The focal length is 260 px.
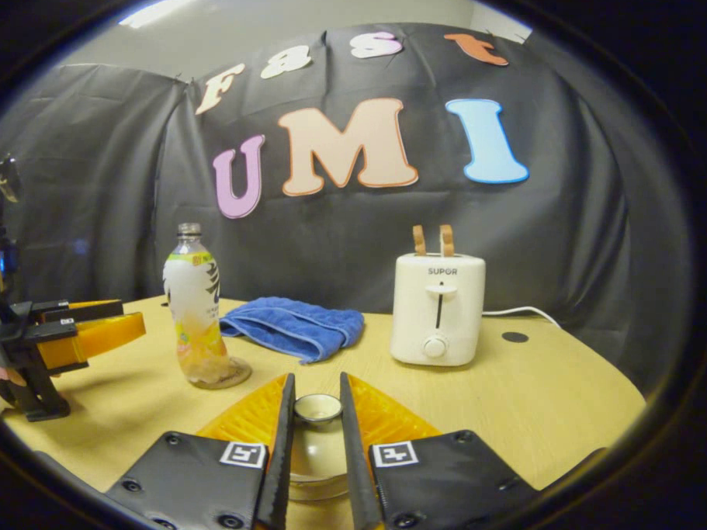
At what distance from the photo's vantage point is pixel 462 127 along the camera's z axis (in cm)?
54.1

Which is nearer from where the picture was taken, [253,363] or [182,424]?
[182,424]

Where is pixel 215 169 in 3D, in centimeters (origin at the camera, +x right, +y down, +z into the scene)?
(-52.3, -43.5, 79.7)

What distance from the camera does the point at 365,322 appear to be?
0.577 m

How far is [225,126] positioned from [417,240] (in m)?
0.911

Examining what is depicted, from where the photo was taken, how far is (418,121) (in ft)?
1.878

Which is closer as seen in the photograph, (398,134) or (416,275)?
(416,275)

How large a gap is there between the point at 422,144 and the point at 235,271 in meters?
0.770

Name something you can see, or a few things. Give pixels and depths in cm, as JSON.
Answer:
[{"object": "bottle", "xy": [195, 308], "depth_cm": 23.1}, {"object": "lid", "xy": [315, 455], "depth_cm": 8.4}]

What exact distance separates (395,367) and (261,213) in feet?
2.182

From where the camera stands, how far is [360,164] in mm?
634

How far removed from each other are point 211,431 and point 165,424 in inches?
7.51

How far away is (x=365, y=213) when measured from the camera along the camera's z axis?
0.658m

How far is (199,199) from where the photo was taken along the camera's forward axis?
83.3 cm

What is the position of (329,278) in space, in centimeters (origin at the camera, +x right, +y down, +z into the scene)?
(-6.9, 4.3, 71.6)

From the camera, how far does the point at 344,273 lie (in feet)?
2.294

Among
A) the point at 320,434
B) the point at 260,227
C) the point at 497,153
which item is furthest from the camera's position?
the point at 260,227

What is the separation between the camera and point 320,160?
2.153 ft
